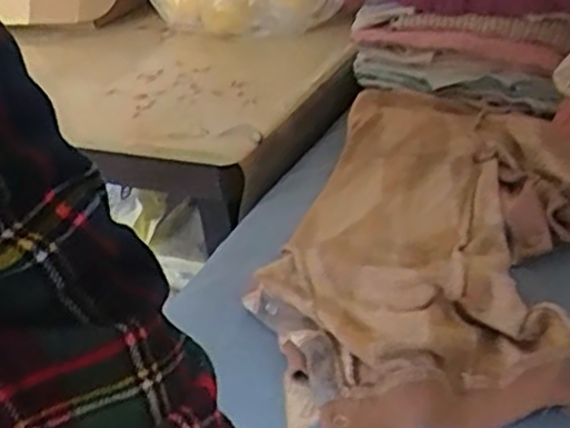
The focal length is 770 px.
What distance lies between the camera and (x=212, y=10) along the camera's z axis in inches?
39.91

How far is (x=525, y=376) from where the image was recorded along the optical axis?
0.507 m

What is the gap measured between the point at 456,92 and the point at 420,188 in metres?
0.190

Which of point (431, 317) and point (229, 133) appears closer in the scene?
point (431, 317)

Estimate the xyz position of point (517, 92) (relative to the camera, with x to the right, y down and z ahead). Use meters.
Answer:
(0.245, -0.128, 0.829)

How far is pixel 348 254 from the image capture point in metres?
0.592

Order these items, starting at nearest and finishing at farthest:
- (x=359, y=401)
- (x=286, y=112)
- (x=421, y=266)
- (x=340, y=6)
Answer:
(x=359, y=401), (x=421, y=266), (x=286, y=112), (x=340, y=6)

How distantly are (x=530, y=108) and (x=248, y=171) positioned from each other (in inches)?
12.26

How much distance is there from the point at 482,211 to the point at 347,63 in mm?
330

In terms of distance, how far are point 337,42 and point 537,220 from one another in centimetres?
40.1

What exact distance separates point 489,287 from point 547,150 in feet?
0.739

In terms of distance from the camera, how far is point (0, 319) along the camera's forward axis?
0.181 metres

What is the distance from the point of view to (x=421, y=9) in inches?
32.98

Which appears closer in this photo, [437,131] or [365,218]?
[365,218]

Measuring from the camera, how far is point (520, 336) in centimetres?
53.5

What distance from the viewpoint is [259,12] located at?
1.000 m

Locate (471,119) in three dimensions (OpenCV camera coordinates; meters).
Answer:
(0.187, -0.095, 0.783)

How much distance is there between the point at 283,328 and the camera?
0.547 metres

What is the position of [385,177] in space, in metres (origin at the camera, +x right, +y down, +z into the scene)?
(0.095, -0.035, 0.740)

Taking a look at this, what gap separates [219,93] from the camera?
88.1 cm

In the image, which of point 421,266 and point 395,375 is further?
point 421,266

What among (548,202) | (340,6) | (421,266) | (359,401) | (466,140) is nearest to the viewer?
(359,401)

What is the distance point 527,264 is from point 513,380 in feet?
0.432
